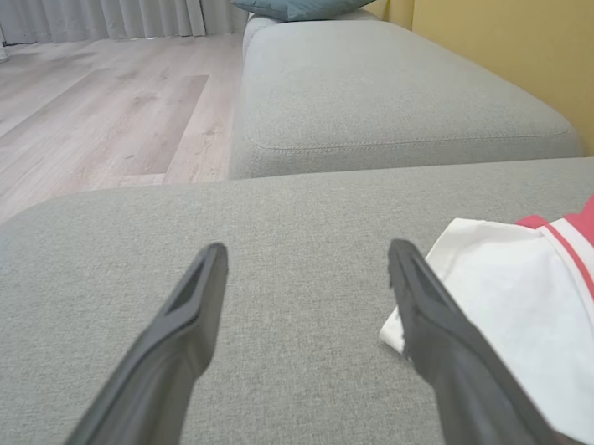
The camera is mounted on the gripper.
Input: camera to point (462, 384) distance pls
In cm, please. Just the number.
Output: 6.7
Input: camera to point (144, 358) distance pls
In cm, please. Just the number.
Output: 7.3
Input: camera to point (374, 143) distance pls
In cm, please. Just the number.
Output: 60.5
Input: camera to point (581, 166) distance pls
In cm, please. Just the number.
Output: 42.4
